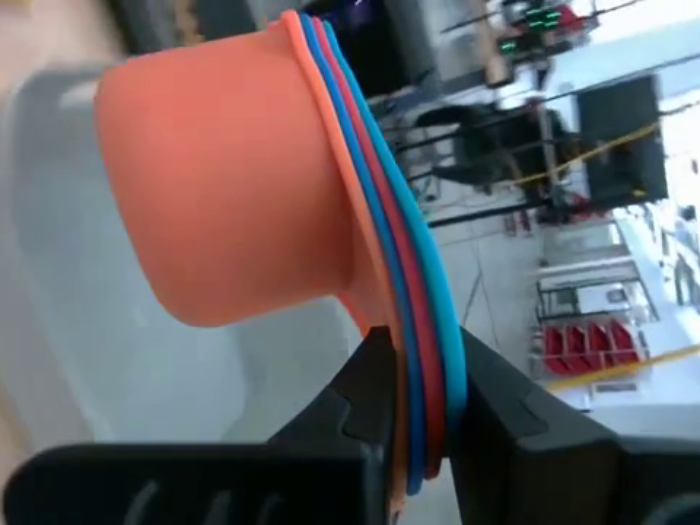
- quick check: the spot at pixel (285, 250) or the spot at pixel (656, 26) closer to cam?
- Looks like the spot at pixel (285, 250).
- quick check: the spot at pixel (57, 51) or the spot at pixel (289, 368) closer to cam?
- Looks like the spot at pixel (57, 51).
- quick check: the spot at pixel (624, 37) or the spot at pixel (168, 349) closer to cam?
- Looks like the spot at pixel (168, 349).
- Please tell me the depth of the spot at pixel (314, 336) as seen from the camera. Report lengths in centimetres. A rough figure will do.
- I'd estimate 27 cm.
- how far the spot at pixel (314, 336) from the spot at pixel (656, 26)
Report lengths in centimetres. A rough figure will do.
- The distance is about 421 cm.
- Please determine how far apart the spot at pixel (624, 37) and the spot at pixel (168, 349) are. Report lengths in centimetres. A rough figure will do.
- 422 cm
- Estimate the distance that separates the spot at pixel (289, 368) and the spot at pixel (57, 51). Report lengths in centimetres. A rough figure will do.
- I get 20 cm.
